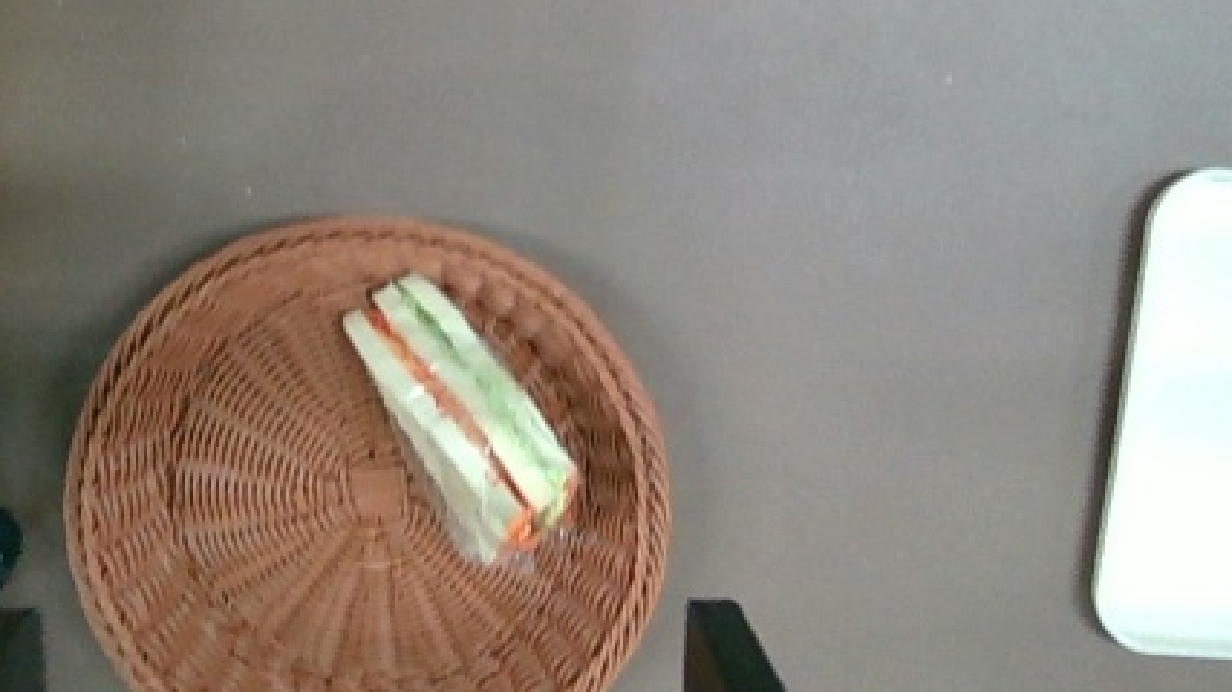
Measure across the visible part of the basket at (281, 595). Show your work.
Actual size ~ 29.5 cm
Edges: (67, 508), (667, 508)
Apparent size = 667 - 67 = 600 px
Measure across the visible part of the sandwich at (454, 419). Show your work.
Actual size ~ 5.7 cm
Edges: (407, 444), (517, 387)
Apparent size = sqrt((517 - 407)**2 + (444 - 387)**2) = 124 px
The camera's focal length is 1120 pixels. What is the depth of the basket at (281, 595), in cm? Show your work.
Distance from the camera = focal length * actual size / apparent size = 1120 * 29.5 / 600 = 55.1 cm
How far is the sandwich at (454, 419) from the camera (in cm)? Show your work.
Distance from the camera = focal length * actual size / apparent size = 1120 * 5.7 / 124 = 51.5 cm
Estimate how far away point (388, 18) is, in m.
0.585
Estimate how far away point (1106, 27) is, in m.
0.592
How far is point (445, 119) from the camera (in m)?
0.589
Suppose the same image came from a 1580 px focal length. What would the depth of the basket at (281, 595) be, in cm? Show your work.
Distance from the camera = focal length * actual size / apparent size = 1580 * 29.5 / 600 = 77.7 cm
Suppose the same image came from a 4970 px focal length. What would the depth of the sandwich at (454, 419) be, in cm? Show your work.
Distance from the camera = focal length * actual size / apparent size = 4970 * 5.7 / 124 = 228.5 cm
